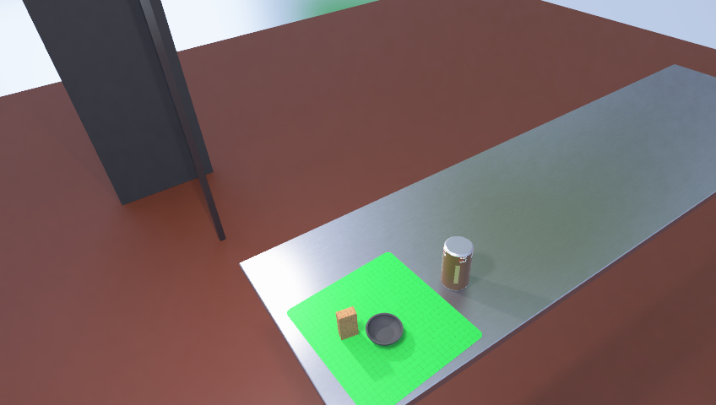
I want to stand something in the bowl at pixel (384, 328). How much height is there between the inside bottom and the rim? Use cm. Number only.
2
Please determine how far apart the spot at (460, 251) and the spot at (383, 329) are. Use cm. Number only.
24
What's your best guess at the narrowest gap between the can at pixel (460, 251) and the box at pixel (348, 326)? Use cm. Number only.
24
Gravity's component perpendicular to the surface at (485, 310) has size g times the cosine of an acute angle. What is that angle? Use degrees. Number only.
0
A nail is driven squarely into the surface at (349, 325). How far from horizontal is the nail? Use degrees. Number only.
0
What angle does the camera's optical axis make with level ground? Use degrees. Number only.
40
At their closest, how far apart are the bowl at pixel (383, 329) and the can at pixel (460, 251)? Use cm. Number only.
15
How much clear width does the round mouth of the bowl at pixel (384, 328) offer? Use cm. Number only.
7
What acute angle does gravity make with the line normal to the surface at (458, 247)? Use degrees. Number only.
0
